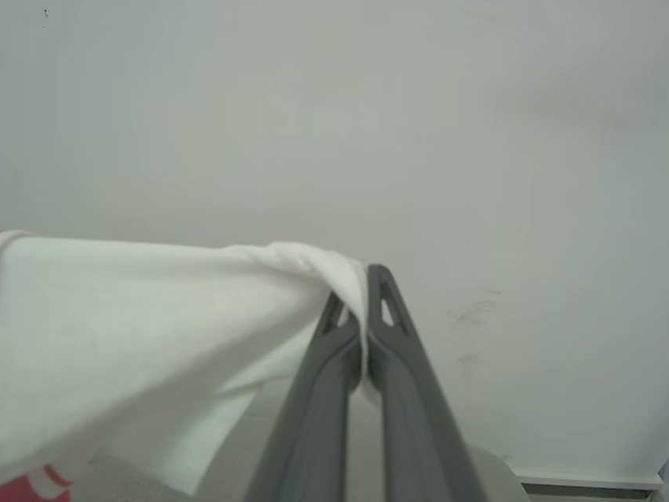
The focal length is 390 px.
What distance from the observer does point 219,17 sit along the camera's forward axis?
48.7cm

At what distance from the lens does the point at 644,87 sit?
18.60 inches

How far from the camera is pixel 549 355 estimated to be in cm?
65.9

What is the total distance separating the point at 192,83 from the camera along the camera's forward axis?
522mm

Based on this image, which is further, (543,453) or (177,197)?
(543,453)

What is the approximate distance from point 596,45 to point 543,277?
1.106 ft

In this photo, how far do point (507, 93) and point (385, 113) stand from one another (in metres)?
0.164

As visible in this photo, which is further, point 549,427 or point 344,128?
point 549,427

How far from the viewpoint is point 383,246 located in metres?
0.595

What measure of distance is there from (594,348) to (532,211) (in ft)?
0.995

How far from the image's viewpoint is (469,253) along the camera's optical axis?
1.941 ft

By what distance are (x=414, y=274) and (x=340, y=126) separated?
255 mm

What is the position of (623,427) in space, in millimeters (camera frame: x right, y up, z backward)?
(582, -357, -716)

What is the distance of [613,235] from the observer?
0.561 metres

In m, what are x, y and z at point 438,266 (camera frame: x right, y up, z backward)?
(0.166, -0.025, -0.604)

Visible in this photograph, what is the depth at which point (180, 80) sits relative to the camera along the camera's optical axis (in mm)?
521

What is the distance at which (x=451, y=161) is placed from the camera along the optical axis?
535 millimetres

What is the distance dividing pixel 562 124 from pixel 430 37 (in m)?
0.215

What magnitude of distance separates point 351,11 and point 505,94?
22.5cm

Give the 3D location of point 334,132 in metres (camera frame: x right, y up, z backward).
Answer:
(0.000, 0.164, -0.532)

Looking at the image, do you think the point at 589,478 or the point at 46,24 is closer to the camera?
the point at 46,24
